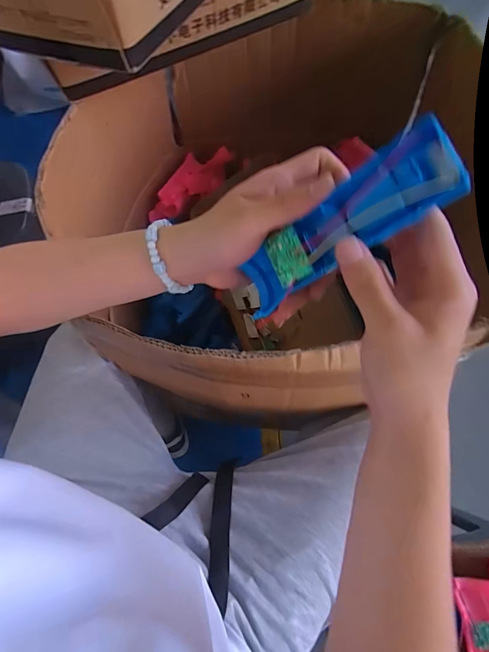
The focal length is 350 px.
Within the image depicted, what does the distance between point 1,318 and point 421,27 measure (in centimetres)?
75.7

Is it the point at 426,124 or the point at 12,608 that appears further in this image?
the point at 12,608

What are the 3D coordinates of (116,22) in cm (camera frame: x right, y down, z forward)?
(-12.3, -29.0, 33.9)

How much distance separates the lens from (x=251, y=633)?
0.364 metres

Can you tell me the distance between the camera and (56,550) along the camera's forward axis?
10.24 inches

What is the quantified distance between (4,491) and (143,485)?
0.242 metres

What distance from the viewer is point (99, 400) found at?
556 mm

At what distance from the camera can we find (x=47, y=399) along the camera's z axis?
0.529 m

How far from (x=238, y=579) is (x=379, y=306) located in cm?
35.7

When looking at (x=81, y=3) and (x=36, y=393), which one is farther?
(x=36, y=393)

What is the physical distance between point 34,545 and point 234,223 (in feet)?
0.861

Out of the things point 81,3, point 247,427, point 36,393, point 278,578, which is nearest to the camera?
point 81,3

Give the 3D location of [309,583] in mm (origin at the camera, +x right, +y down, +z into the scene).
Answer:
(73, 289, 397)

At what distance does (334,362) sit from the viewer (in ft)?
1.159

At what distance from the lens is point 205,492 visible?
47.8 cm

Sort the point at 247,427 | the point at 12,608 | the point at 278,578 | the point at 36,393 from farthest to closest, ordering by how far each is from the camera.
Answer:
the point at 247,427 → the point at 36,393 → the point at 278,578 → the point at 12,608

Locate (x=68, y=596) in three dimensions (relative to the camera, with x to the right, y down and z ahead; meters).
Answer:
(-0.119, 0.182, 0.240)

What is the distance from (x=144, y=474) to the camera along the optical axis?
488 millimetres

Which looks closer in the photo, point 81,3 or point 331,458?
point 81,3

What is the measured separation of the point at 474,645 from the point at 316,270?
0.491 metres

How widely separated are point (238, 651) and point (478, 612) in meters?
0.296

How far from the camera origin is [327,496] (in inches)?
17.42

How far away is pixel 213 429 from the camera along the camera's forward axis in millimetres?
1033
